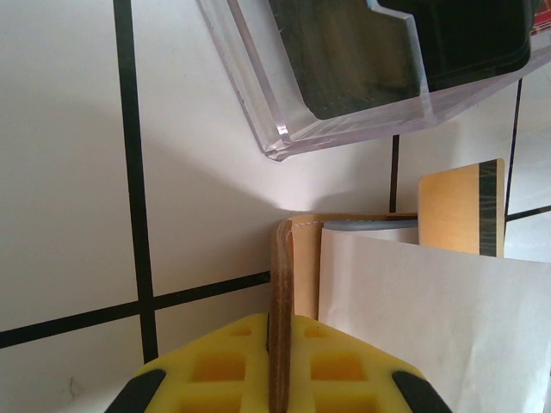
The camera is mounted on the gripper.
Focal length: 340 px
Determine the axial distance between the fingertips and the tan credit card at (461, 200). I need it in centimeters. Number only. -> 3.8
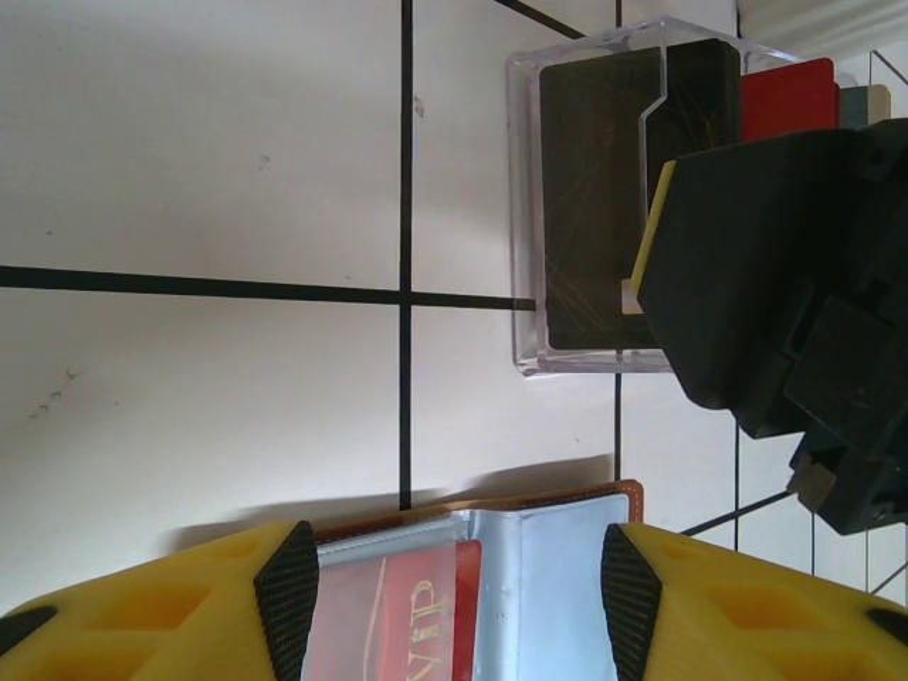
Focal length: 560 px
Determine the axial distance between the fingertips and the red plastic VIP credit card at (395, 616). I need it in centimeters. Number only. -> 3.0
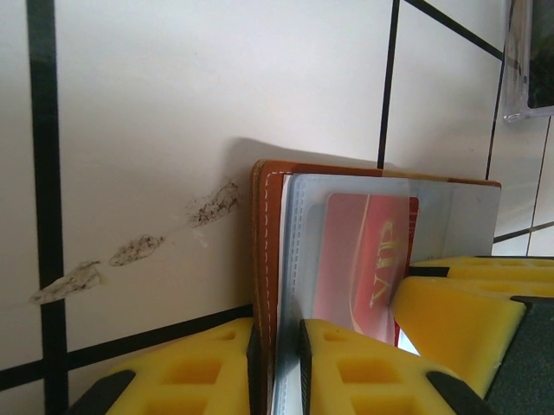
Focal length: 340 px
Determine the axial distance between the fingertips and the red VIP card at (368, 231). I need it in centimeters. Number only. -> 2.6
